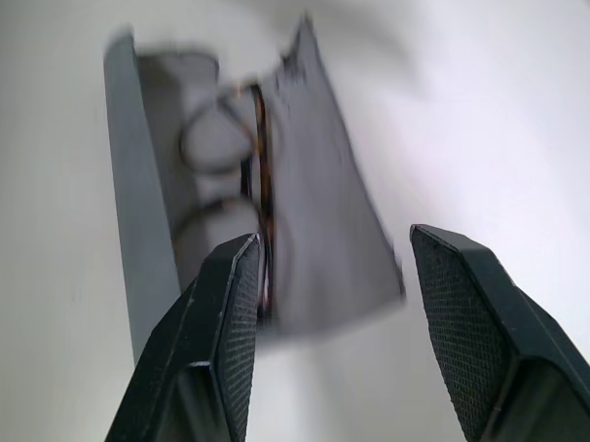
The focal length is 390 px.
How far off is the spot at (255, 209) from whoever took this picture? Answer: ~19.7 cm
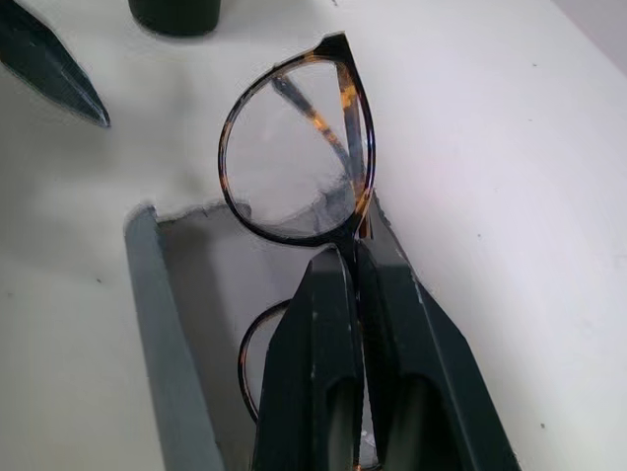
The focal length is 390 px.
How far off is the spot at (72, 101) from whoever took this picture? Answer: ~14.0 cm
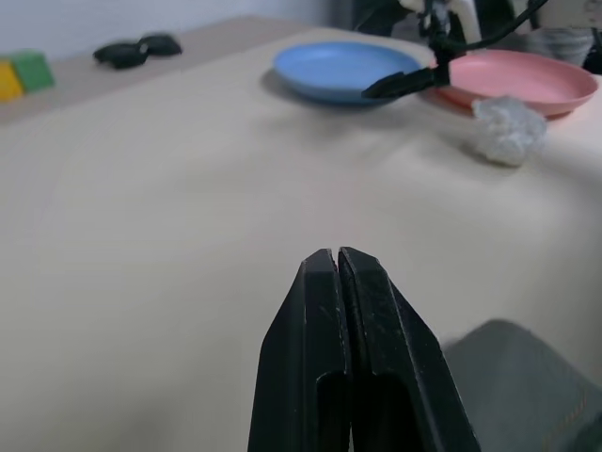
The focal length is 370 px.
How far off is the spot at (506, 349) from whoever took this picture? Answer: ~18.7 cm
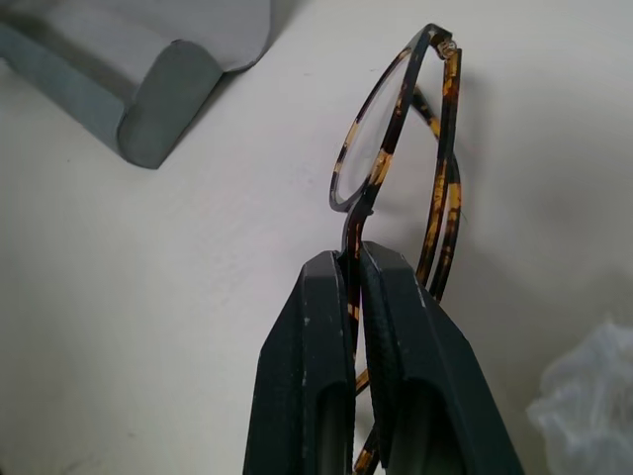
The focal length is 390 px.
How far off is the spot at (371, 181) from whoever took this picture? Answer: ~10.0 cm
